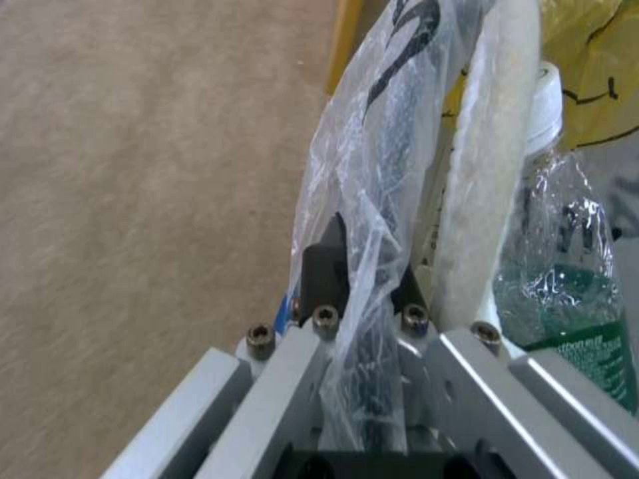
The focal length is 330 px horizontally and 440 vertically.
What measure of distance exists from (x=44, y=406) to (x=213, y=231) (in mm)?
223

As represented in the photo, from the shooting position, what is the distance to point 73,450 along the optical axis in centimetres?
31.2

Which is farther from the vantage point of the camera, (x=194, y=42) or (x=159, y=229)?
(x=194, y=42)

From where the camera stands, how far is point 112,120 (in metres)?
0.480

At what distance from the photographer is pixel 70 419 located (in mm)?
321

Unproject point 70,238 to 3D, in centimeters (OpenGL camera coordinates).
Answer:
(-30.5, 0.3, -39.5)

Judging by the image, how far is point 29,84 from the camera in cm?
47.1

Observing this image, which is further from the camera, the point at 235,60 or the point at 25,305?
the point at 235,60

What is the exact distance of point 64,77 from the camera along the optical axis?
0.490 metres

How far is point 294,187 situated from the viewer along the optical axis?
0.505 m

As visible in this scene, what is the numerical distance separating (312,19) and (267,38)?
125mm

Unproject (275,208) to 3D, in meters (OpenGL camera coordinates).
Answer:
(-0.065, 0.037, -0.482)

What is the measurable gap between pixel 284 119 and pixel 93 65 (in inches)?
12.15

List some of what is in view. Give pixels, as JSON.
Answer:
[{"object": "slipper", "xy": [489, 167]}]

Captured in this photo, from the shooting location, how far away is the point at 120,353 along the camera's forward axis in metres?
0.357

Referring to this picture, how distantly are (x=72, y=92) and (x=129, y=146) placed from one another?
116 mm

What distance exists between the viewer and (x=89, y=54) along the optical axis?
20.47 inches

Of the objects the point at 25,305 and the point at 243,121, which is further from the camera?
the point at 243,121
